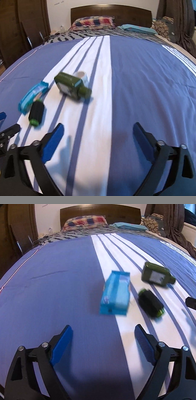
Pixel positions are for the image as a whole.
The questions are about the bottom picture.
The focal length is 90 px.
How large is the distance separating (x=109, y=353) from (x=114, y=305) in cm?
6.6

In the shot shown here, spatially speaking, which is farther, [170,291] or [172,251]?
[172,251]

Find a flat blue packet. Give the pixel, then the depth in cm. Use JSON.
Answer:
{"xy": [116, 293], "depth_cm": 13.8}

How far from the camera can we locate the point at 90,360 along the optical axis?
95mm

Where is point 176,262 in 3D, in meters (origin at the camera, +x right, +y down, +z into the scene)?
(0.339, -0.174, 0.268)

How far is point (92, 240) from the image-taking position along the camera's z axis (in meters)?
0.447

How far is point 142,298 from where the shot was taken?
13.4 cm

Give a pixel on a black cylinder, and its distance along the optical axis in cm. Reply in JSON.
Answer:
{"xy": [150, 304], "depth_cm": 12.2}

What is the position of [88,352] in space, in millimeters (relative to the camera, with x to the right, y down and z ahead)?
(-12, 62, 102)

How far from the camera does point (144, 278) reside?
0.176 metres

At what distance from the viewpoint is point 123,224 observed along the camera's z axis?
0.961m

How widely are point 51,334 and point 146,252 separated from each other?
415mm

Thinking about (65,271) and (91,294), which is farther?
(65,271)

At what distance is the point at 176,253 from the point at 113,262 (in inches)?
22.73

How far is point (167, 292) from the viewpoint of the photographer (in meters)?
0.157

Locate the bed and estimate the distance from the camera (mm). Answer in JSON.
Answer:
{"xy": [46, 294], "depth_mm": 173}

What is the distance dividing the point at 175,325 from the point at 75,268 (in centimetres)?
25.5

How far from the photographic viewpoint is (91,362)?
9.4 centimetres

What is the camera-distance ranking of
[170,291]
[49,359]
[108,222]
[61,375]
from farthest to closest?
[108,222] → [170,291] → [61,375] → [49,359]

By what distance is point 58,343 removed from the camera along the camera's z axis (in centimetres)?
7.9

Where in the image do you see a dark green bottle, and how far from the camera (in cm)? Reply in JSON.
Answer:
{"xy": [156, 274], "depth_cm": 15.7}
